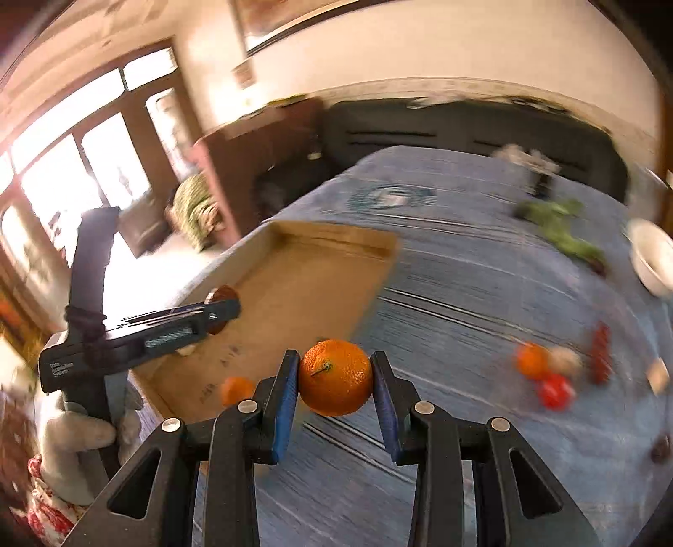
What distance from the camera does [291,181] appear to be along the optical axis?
1.380 metres

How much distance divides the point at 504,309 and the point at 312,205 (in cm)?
36.2

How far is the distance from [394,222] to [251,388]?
301mm

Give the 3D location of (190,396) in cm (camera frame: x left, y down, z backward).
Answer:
(14.9, 11.1, -22.6)

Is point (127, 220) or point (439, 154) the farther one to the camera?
point (127, 220)

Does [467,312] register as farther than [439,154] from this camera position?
No

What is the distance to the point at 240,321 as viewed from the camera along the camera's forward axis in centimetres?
29.0

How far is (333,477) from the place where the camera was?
0.158m

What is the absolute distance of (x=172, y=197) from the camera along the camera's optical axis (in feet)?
6.713

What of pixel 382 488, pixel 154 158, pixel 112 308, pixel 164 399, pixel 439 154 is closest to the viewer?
pixel 382 488

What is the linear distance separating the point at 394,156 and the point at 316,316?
19.89 inches

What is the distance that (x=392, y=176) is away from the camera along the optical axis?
1.655ft

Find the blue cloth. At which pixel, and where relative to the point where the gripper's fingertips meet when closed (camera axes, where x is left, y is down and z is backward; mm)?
(484, 303), offset (-158, -23, -109)

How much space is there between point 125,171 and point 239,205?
2097mm

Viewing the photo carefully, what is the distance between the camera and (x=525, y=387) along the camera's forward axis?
16.7 centimetres

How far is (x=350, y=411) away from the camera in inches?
4.16

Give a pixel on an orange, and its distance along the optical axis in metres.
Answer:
(335, 377), 0.102 metres

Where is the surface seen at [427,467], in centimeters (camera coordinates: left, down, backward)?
(-2.5, 4.6, -5.3)

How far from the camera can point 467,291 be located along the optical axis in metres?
0.254
